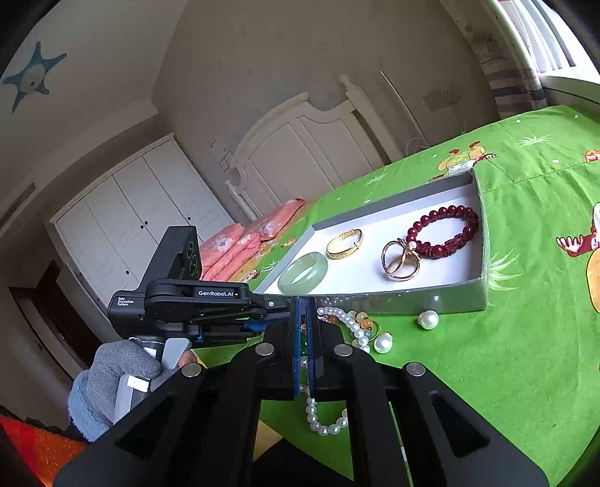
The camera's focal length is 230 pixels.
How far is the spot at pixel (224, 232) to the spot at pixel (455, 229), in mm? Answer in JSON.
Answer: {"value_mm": 1464}
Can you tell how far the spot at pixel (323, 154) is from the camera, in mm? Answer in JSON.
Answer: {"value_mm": 1355}
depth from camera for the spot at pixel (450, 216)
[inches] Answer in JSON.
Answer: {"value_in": 8.3}
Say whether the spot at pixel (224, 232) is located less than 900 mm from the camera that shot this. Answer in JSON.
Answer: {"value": false}
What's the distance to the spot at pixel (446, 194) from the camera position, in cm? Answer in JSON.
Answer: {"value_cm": 23.7}
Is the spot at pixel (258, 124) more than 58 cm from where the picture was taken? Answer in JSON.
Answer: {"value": true}
